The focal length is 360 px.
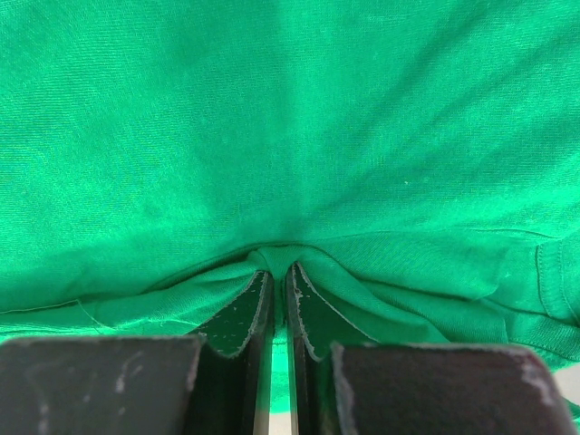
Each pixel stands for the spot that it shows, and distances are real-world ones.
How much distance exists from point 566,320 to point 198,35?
8.16 inches

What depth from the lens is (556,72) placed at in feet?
0.324

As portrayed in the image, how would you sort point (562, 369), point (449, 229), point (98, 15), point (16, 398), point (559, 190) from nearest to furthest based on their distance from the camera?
point (16, 398)
point (98, 15)
point (559, 190)
point (449, 229)
point (562, 369)

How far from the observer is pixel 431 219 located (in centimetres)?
12.7

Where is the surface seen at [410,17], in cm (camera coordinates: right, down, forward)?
(3.3, -5.6, 9.7)

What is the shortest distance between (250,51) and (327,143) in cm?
3.8

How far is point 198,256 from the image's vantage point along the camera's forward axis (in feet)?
0.472

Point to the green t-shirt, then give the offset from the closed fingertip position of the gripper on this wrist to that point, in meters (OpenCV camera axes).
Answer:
(290, 119), offset (0.004, -0.053, -0.035)

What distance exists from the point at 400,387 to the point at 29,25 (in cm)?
12.0

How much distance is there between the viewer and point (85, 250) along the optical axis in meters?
0.139

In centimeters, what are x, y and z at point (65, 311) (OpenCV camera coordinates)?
(-9.8, 4.0, 15.4)

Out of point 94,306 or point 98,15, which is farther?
point 94,306

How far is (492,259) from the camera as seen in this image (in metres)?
0.152

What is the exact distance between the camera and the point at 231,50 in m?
0.101

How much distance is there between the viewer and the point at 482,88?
0.104 metres

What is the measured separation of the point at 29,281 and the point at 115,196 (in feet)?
0.200

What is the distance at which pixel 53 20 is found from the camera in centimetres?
9.3

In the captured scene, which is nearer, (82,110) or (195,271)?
(82,110)
